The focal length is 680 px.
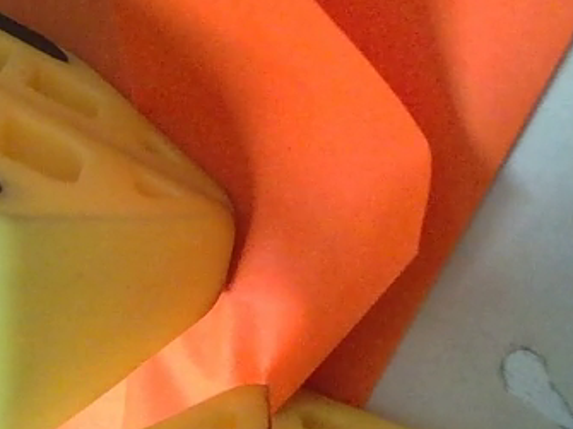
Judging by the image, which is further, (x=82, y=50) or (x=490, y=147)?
(x=82, y=50)

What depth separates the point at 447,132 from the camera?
71mm

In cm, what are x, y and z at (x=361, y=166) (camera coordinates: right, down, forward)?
(0.8, -0.5, 7.5)

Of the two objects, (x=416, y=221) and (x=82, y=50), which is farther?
(x=82, y=50)

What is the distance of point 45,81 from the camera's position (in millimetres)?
90

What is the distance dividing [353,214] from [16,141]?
39 millimetres

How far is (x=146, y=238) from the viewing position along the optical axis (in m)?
0.07

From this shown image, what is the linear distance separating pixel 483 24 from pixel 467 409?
0.140ft

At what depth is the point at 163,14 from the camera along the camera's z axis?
0.09 m

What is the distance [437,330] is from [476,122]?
2.5 cm

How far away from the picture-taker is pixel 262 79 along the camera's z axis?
0.08 meters

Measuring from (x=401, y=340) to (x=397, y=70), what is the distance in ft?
0.10

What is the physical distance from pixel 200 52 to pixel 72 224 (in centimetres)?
3.3

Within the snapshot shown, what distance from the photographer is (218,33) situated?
0.08 metres

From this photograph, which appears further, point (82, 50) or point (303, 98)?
point (82, 50)

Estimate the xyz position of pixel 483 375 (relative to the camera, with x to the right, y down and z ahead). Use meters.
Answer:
(0.022, 0.018, 0.076)

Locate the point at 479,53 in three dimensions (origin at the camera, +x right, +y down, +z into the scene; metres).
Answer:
(0.019, -0.016, 0.067)

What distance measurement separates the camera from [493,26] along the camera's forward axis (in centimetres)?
6.6

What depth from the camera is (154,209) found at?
76 millimetres

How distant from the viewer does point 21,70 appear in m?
0.09
